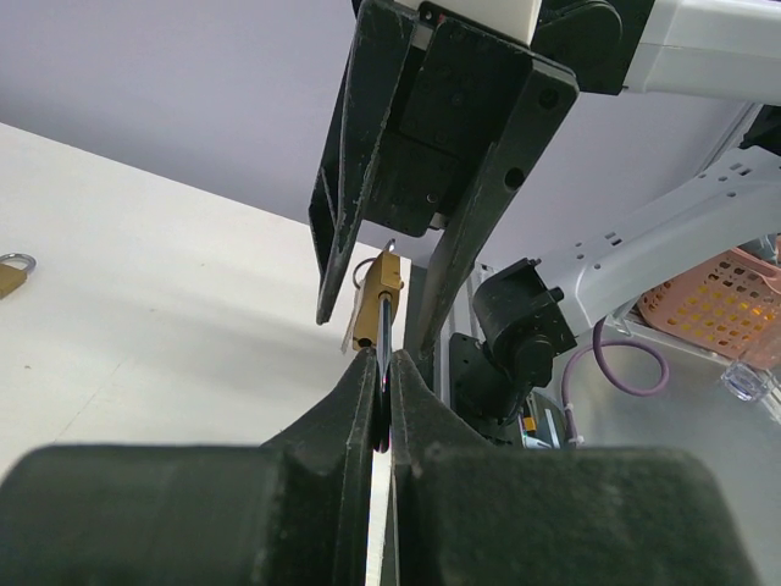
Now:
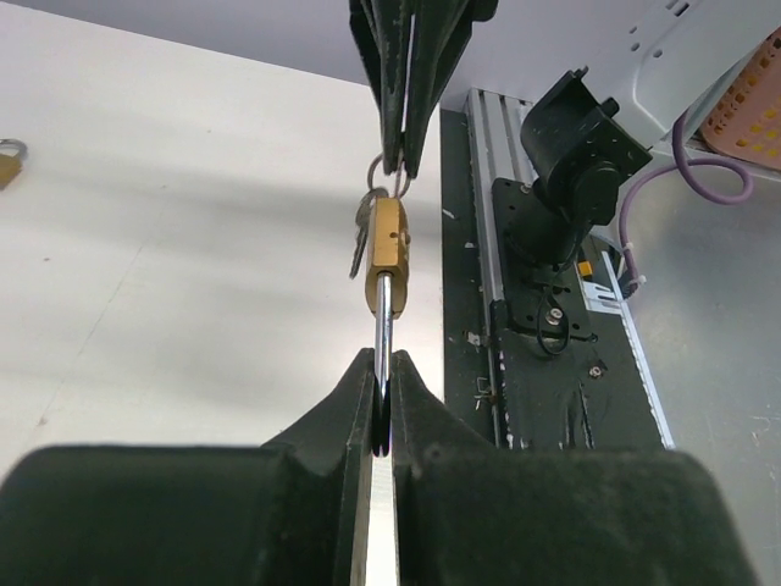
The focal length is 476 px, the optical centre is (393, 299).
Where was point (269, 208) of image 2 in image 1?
[245, 339]
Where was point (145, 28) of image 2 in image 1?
[164, 170]
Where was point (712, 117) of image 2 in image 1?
[646, 297]
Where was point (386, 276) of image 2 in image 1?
moved
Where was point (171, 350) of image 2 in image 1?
hidden
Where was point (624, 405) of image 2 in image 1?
hidden
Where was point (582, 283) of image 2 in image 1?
[525, 438]
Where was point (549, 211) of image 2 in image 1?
[496, 370]
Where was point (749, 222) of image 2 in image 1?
[680, 393]
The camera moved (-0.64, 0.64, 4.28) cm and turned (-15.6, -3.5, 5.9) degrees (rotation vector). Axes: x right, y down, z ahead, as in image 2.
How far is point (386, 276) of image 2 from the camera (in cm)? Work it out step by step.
Same point in image 1: it moved, so can't triangulate
Estimated depth ≈ 13.1 cm
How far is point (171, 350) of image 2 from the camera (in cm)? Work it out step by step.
Same point in image 1: hidden, so can't triangulate
Estimated depth ≈ 31.1 cm
